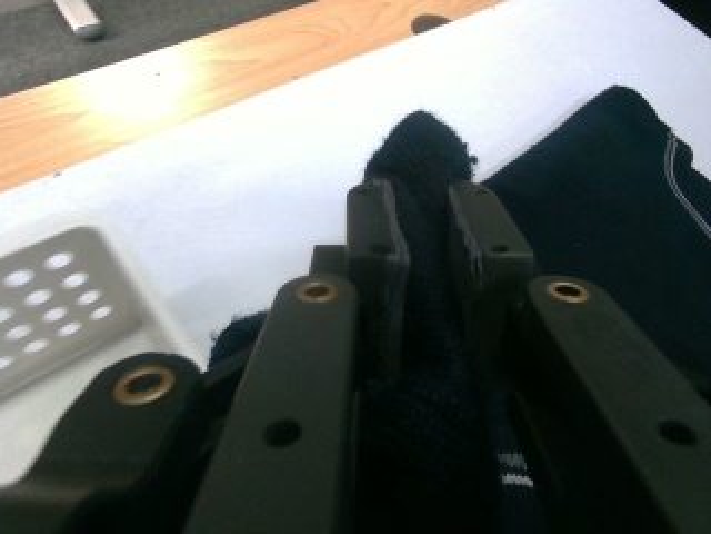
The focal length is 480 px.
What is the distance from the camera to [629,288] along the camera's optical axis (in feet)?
1.027

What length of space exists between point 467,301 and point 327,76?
0.327m

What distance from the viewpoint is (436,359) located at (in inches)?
3.71

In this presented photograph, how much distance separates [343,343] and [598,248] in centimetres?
30.9

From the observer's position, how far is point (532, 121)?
0.386 m

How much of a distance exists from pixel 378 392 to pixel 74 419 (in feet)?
0.162

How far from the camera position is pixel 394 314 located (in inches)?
3.57

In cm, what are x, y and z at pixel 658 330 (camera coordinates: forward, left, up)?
(30.0, -19.6, -4.1)

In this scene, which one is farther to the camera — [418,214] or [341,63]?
[341,63]

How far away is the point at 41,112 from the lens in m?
0.350

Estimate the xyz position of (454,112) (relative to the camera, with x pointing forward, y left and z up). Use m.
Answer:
(0.378, -0.079, 0.122)

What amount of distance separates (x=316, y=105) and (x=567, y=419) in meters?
0.333

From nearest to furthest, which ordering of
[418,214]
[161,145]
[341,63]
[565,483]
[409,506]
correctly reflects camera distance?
[565,483] → [409,506] → [418,214] → [161,145] → [341,63]

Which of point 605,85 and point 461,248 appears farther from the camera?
point 605,85

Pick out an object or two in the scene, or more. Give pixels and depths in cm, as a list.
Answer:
- knit cloth (423, 223): 11.4 cm

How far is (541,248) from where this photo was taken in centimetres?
31.9

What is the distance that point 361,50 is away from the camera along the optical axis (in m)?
0.428

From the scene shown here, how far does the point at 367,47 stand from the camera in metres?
0.431
